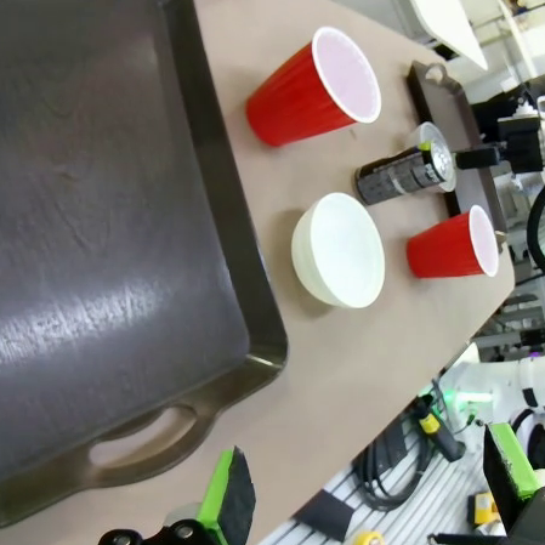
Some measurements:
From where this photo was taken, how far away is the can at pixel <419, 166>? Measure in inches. 18.4 in
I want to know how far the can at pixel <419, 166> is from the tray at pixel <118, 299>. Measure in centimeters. 33.4 cm
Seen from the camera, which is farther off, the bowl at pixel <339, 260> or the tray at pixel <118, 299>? the bowl
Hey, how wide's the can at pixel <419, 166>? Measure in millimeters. 46 mm
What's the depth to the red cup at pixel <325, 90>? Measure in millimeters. 344 mm
